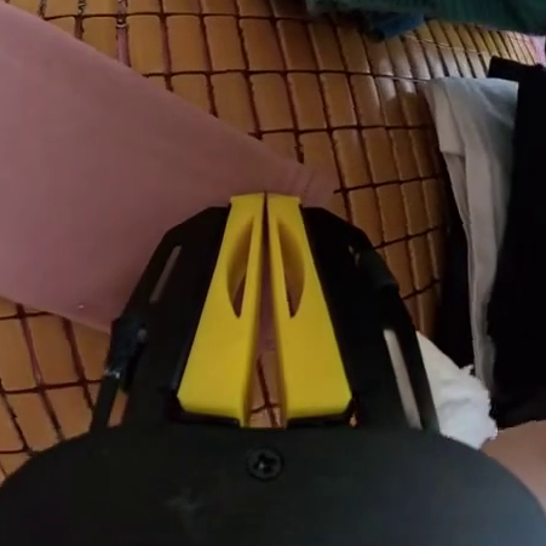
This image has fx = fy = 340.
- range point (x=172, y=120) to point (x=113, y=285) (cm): 8.4
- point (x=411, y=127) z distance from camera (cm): 21.3
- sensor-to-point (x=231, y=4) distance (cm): 15.6
